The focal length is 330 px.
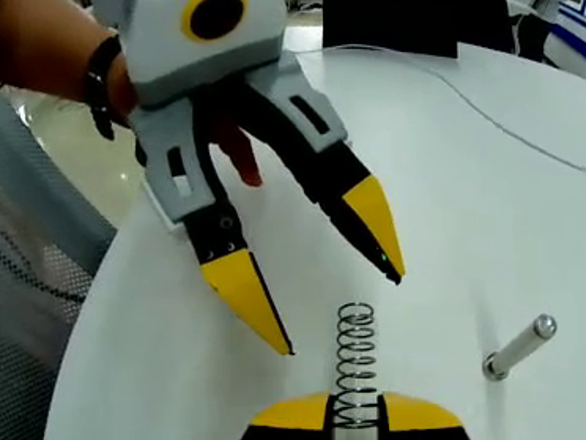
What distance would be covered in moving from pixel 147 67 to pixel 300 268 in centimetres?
14.4

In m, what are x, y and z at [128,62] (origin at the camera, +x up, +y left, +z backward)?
(0.065, 0.072, -0.116)

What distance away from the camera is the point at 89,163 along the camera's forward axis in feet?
5.59

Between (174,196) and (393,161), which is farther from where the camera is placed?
(393,161)

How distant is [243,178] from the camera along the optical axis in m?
0.21

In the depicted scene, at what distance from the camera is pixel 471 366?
0.492 feet

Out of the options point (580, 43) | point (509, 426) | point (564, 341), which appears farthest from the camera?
point (580, 43)

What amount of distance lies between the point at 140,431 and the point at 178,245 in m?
0.13

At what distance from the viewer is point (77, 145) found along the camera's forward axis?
1.88m

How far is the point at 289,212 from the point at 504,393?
184mm

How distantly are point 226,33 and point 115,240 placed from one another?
184mm

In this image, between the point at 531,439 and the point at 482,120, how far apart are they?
0.32 m

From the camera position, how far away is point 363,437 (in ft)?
0.44

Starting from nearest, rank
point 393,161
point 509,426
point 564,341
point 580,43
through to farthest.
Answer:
point 509,426
point 564,341
point 393,161
point 580,43

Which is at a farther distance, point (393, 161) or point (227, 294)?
point (393, 161)

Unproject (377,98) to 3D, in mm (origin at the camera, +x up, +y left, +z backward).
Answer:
(140, -91, -353)

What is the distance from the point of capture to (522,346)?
11.6 centimetres

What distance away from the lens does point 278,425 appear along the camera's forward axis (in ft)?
0.25

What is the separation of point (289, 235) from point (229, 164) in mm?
99

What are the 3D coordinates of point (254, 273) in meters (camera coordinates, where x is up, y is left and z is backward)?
(-0.021, 0.015, -0.129)

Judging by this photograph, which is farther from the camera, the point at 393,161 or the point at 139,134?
the point at 393,161

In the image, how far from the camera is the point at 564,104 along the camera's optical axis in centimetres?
36.7

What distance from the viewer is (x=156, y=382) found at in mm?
162
